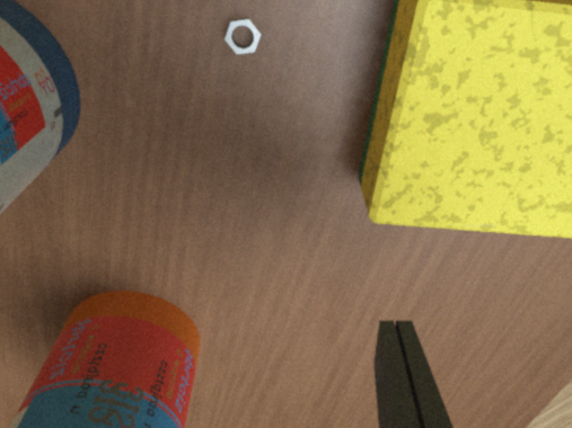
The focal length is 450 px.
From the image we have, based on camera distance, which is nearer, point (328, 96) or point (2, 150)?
point (2, 150)

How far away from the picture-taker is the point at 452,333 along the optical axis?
0.714ft

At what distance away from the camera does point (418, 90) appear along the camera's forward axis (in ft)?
0.399

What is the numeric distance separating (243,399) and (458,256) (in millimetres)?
138

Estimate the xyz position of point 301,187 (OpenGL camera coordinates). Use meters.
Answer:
(0.006, 0.010, -0.172)

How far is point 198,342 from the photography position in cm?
21.3

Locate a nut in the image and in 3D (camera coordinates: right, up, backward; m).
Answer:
[238,46], at (-0.015, 0.052, -0.139)

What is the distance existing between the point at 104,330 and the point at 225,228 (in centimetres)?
6.3

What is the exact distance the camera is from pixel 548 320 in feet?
0.698

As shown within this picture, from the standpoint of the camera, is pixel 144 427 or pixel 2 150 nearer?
pixel 2 150

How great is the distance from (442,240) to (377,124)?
68 mm

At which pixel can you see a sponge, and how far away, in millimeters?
[513, 115], 126 millimeters

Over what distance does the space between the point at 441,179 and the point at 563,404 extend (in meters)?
0.195

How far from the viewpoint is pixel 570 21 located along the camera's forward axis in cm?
11.2

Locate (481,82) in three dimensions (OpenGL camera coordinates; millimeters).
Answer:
(53, 36, -120)

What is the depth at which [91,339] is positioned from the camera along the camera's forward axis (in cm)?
17.8

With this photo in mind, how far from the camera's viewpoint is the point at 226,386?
0.239 metres

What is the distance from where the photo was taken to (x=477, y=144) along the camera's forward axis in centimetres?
13.1
